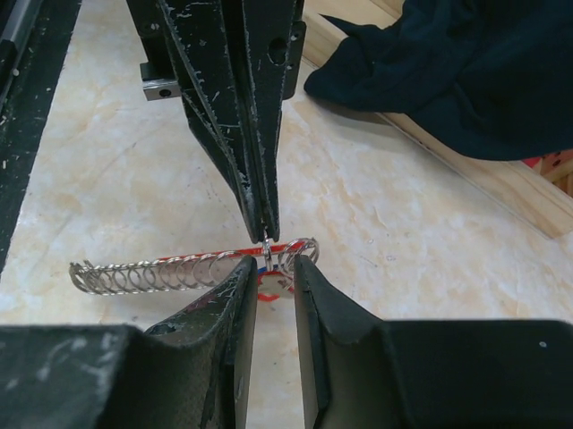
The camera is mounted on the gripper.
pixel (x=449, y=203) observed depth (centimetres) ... 40.2
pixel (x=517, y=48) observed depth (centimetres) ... 32.0
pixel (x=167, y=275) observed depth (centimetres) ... 19.3
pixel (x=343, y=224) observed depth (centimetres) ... 33.9
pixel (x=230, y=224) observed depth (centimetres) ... 30.1
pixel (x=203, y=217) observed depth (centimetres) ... 29.6
